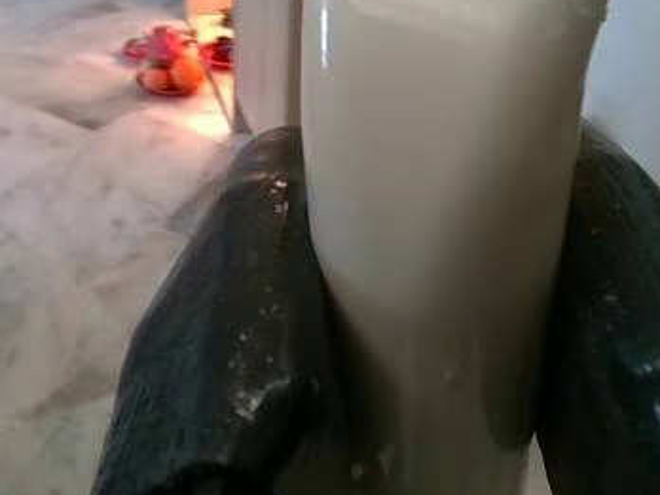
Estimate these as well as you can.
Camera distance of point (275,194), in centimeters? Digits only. 6.4
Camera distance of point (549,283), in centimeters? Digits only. 6.3
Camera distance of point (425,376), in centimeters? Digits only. 6.5
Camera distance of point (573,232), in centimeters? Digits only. 6.2
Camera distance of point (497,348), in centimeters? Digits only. 6.4
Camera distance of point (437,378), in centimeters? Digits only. 6.5
